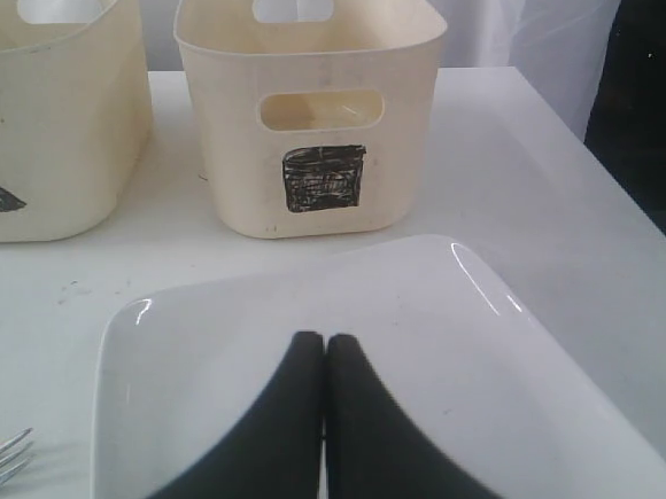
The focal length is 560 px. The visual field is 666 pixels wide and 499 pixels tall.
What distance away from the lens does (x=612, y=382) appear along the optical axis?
1.072 feet

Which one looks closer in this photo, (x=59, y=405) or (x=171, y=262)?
(x=59, y=405)

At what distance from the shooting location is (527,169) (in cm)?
50.8

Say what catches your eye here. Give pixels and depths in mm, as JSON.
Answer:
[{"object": "square bin", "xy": [310, 106], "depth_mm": 566}, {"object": "white plate", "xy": [418, 301], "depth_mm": 376}]

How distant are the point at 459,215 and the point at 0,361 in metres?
0.335

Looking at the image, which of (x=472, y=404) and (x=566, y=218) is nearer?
(x=472, y=404)

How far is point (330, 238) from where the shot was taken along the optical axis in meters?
0.435

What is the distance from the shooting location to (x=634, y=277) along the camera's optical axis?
0.394 m

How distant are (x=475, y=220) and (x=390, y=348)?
152 mm

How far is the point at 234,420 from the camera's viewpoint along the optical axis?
31.1 centimetres

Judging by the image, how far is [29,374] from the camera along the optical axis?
33.8 centimetres

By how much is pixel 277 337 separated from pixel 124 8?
0.273 metres

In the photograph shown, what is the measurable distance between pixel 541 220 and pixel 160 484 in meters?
0.326

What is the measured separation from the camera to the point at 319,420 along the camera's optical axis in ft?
0.306

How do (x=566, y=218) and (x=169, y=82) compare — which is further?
(x=169, y=82)

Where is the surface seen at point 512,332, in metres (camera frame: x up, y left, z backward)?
(-0.050, -0.109, -0.349)

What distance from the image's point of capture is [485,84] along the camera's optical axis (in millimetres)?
658

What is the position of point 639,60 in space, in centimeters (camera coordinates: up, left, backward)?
(53.8, -86.7, -160.6)
